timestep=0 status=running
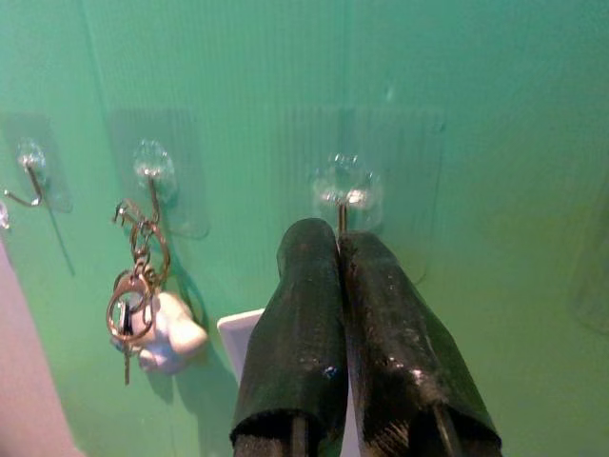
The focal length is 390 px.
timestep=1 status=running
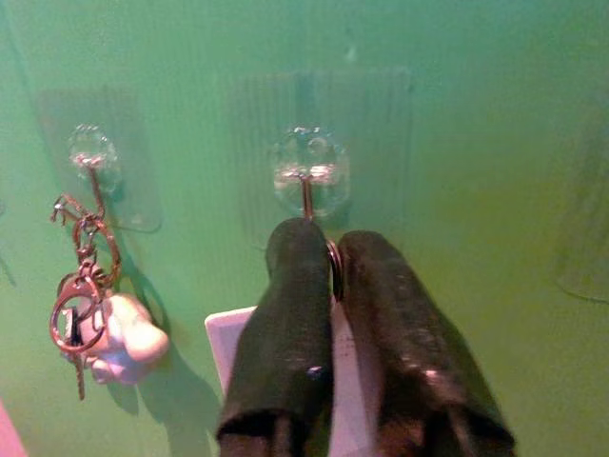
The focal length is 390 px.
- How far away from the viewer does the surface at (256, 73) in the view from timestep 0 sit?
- Around 13 centimeters.
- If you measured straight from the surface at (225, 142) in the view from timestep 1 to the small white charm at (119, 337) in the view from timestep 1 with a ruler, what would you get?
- Around 11 centimeters.
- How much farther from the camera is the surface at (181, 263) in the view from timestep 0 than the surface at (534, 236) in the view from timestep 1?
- 9 centimeters.
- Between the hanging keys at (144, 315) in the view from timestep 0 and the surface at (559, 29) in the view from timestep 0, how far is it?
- Around 20 centimeters.
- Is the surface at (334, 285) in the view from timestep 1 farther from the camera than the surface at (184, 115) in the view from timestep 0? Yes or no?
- No.
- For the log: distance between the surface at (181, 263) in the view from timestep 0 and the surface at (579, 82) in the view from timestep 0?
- Around 17 centimeters.
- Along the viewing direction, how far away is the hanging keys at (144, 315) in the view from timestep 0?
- Around 19 centimeters.
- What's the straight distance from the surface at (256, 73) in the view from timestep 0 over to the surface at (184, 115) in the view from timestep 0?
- Around 4 centimeters.
